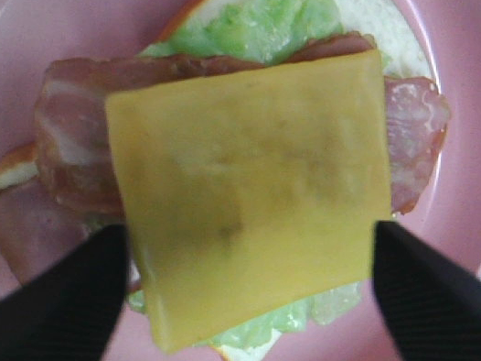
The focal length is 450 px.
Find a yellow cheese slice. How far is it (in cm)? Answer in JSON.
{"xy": [251, 202], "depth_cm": 12.8}
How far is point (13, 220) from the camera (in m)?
0.121
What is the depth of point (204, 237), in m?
0.124
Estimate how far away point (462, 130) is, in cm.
18.5
